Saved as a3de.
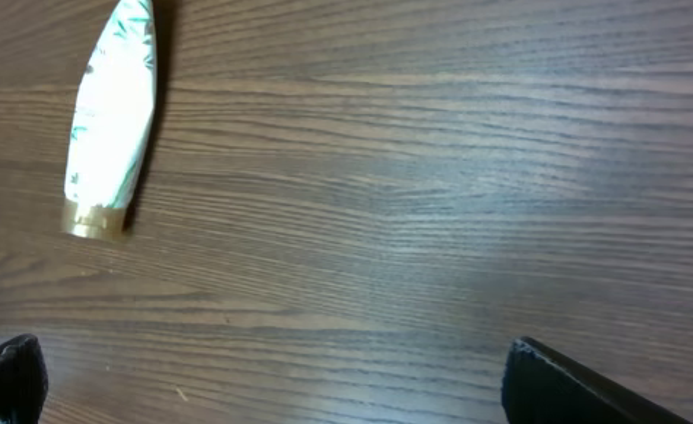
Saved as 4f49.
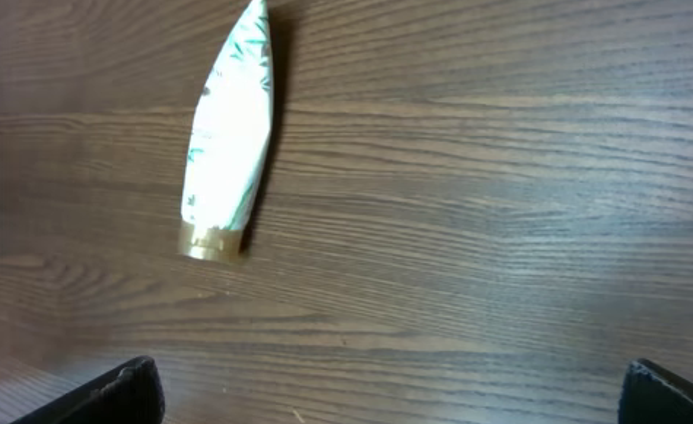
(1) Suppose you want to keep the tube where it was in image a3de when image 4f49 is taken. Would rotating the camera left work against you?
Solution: yes
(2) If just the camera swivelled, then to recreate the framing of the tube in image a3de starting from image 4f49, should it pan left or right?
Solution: right
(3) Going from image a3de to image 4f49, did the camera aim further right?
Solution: no
